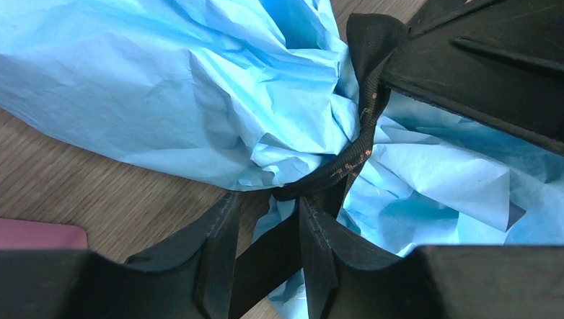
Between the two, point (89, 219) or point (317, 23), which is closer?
point (317, 23)

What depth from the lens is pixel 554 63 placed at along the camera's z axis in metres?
0.101

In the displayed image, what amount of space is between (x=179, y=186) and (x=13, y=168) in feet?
0.256

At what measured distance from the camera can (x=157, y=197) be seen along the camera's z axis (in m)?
0.170

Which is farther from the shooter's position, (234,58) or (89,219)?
(89,219)

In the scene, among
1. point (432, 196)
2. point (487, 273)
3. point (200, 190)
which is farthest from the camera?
point (200, 190)

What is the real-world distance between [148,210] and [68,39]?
0.092 m

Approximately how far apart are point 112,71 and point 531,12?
149 mm

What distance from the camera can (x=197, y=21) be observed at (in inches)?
4.67

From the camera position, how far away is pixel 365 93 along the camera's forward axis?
127 mm

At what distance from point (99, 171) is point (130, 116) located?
5.3 cm

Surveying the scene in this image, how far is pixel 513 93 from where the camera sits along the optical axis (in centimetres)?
11.1

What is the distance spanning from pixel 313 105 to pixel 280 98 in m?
0.013

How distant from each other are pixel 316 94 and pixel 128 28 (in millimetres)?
75

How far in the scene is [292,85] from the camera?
0.122m

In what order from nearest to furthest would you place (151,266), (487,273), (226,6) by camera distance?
(487,273) → (151,266) → (226,6)

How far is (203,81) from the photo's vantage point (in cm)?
11.6

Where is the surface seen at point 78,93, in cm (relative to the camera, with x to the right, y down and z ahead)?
(-8.0, -2.6, 11.9)

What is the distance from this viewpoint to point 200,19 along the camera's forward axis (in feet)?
0.373

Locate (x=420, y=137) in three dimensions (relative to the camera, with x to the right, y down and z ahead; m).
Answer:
(0.062, -0.010, 0.140)

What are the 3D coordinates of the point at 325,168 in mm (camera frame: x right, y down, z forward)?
(18, 4, 128)

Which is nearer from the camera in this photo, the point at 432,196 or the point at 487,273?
the point at 487,273

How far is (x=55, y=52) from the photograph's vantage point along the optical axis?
111 millimetres
